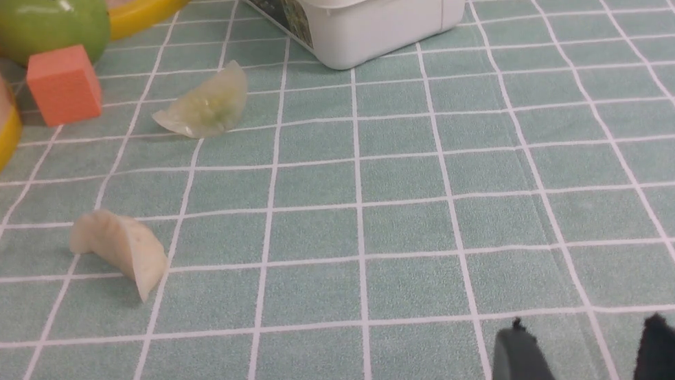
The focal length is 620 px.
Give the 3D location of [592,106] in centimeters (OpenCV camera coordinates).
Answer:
(15.8, -5.1, 39.0)

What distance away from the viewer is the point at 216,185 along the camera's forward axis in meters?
0.362

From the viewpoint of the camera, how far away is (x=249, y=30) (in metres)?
0.511

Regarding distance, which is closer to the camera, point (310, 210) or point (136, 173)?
point (310, 210)

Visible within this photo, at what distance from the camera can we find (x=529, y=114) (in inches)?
15.30

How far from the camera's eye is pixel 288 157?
14.84 inches

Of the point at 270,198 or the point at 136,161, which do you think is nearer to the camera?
the point at 270,198

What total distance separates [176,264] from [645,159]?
0.260 metres

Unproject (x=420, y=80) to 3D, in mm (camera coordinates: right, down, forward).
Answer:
(57, -74, 430)

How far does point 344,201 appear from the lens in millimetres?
340

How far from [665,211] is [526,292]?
0.092 metres

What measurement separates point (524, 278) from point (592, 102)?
0.528 ft

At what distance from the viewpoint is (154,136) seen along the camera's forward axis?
40.6 cm

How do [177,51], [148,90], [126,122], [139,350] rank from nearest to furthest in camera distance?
[139,350], [126,122], [148,90], [177,51]

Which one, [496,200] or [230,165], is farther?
[230,165]

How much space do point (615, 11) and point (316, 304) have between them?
1.160 feet

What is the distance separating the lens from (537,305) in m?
0.274

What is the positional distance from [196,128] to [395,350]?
0.216m

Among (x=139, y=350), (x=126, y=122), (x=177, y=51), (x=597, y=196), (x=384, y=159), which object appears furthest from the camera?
(x=177, y=51)

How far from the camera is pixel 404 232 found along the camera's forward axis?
31.7 centimetres

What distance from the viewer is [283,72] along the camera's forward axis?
456mm

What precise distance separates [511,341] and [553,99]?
12.85 inches

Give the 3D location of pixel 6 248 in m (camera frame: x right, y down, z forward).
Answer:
(-0.177, 0.031, 0.335)
